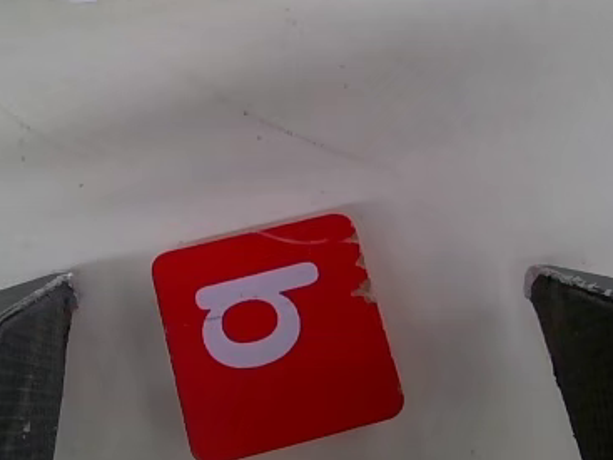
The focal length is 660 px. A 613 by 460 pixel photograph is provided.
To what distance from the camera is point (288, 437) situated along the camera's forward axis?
9.4 centimetres

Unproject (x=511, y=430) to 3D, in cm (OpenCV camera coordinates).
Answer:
(3.1, 3.0, 10.0)

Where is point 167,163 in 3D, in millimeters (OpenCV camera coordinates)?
(-23, -11, 108)

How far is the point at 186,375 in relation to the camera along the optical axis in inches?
3.76

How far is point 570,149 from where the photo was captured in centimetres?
12.1

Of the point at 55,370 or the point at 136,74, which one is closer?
the point at 55,370

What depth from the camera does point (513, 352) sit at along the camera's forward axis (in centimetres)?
10.5

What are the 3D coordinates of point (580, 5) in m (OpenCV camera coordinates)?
(0.052, -0.042, 0.130)

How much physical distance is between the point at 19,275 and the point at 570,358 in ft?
0.27

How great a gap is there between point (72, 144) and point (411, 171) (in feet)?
0.19

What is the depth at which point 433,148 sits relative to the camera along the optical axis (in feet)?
0.38

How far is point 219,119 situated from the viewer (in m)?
0.11

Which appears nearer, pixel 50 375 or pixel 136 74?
pixel 50 375

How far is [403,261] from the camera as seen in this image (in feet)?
0.35

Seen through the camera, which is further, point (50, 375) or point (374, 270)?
point (374, 270)

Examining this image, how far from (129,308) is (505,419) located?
5.9cm

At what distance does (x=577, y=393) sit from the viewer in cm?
8.9

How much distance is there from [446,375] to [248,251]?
36 millimetres

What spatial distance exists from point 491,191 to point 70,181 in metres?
0.07

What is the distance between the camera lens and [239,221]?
0.11 meters
